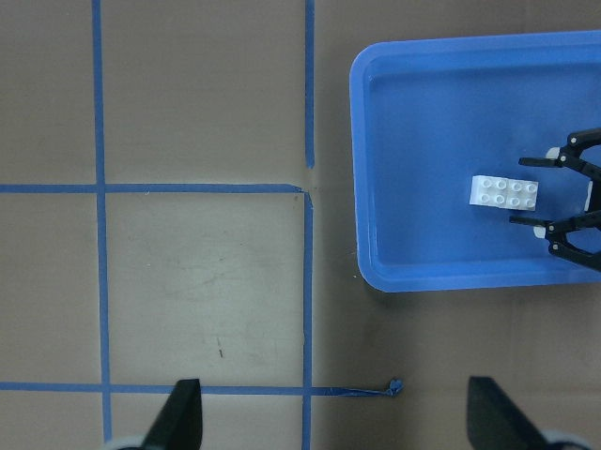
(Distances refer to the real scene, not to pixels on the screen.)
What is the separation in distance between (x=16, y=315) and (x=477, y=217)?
558 millimetres

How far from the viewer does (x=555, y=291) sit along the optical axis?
500mm

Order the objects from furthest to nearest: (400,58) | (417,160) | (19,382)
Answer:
(19,382), (417,160), (400,58)

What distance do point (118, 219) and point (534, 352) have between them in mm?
511

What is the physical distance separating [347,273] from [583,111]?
0.321 meters

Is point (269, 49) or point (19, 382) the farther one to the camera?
point (19, 382)

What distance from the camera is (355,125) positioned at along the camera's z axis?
0.461 meters

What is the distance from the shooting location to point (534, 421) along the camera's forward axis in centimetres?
51.2

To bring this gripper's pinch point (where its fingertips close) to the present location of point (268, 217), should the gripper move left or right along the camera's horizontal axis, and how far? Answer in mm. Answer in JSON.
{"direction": "left", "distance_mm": 54}

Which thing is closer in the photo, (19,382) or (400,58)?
(400,58)

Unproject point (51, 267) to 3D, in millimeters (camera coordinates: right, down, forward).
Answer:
(-302, 52, 517)

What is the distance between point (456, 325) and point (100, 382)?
431 millimetres

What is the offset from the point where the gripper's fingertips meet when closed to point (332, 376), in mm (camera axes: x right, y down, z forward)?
(22, 123, 355)

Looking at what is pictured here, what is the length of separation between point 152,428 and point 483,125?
47.5 centimetres

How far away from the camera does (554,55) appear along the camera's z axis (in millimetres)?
470

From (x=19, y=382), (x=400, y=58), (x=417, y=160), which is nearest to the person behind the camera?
(x=400, y=58)

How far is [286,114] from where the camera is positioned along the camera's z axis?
495 millimetres

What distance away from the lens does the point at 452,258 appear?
0.500 metres

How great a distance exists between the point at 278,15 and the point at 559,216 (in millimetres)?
391

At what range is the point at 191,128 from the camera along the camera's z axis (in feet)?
1.641

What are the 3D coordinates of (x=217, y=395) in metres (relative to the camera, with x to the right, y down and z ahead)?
(-0.105, 0.206, 0.522)

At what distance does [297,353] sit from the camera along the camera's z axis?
0.515m

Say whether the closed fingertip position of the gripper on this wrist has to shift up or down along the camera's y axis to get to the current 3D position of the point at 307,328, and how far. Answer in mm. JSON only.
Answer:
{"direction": "down", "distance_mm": 65}

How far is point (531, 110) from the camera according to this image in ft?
1.592

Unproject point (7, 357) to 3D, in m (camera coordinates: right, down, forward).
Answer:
(-0.362, 0.163, 0.526)

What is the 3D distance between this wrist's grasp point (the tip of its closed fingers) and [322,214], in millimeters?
349

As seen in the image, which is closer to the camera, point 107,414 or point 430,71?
point 430,71
